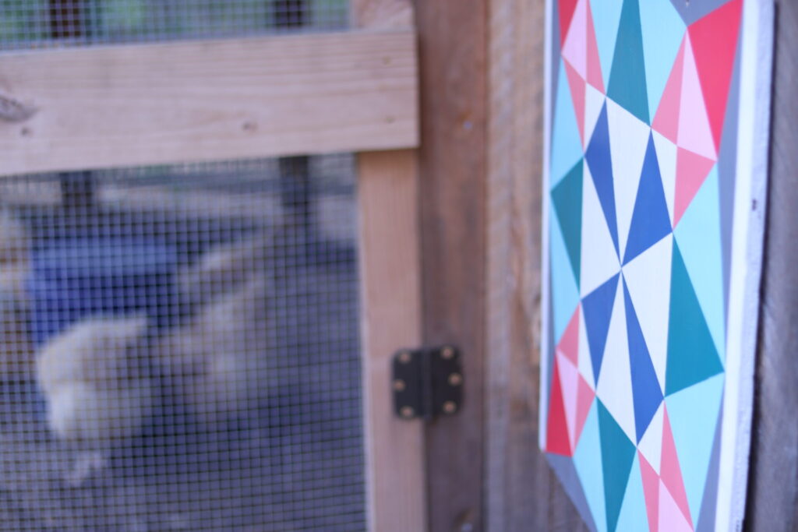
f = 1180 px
- Please work out how wide the black hinge plate is.
- 0.09m
- The black hinge plate is how far from the camera?
- 1.26m
